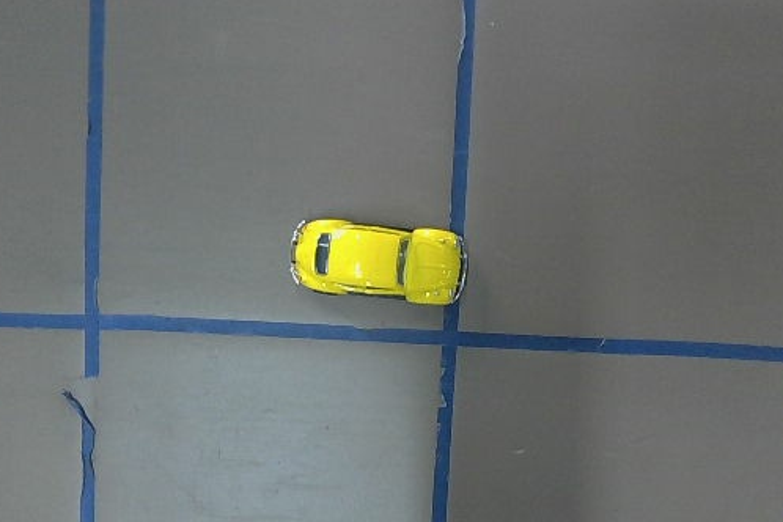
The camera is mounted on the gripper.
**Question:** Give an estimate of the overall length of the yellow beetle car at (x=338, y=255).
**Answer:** 0.112 m

